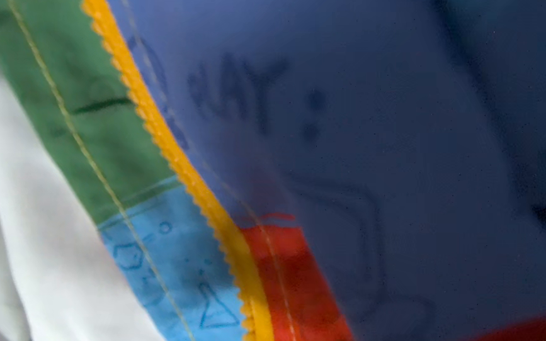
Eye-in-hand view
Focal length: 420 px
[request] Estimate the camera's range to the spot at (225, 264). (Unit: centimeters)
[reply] Estimated at 10.3cm.
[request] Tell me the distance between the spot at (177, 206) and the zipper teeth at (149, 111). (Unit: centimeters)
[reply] I'd say 2.2cm.
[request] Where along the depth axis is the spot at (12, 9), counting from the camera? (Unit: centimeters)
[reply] Close to 8.3cm.
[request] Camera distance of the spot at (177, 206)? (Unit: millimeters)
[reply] Somewhere near 100mm.
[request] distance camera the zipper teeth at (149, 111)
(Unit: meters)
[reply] 0.092m from the camera.
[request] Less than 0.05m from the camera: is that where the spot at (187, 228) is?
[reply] No.
